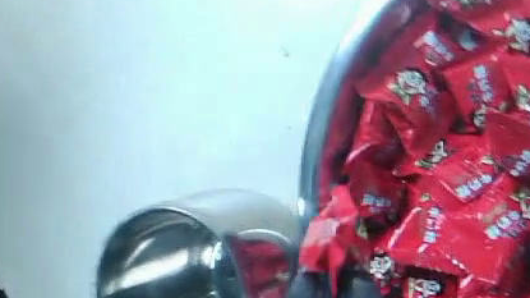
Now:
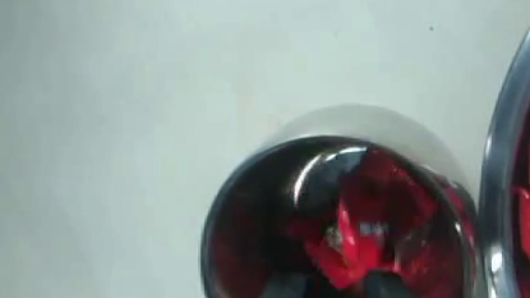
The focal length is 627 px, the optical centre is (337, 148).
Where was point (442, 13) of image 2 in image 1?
[294, 116]
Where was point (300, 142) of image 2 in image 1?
[134, 220]
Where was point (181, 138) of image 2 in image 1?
hidden
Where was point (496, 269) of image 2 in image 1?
hidden
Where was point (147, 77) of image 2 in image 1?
[117, 197]
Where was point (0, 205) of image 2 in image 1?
out of view
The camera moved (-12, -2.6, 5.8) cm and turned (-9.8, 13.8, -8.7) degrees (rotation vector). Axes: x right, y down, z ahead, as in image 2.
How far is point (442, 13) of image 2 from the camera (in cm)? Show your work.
In image 1: (294, 116)
Lens distortion: small
Without the rotation = (294, 116) rotated by (9.8, -13.8, 8.7) degrees = (148, -17)
Disparity in x = 148 − 442 = -294 px
Pixels from centre = 148 − 337 = -189 px
Depth = (focal length × move right − pixels from centre × move ahead) / disparity = (627 × (-12) − (-189) × 5.8) / (-294) = (-7524 − (-1096.2)) / (-294) = -6427.8 / (-294) = 21.9 cm
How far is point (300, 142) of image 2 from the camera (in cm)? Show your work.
In image 1: (134, 220)
Lens distortion: small
Without the rotation = (134, 220) rotated by (9.8, -13.8, 8.7) degrees = (-52, 67)
Disparity in x = -52 − 300 = -352 px
Pixels from centre = -52 − 337 = -389 px
Depth = (focal length × move right − pixels from centre × move ahead) / disparity = (627 × (-12) − (-389) × 5.8) / (-352) = (-7524 − (-2256.2)) / (-352) = -5267.8 / (-352) = 15.0 cm
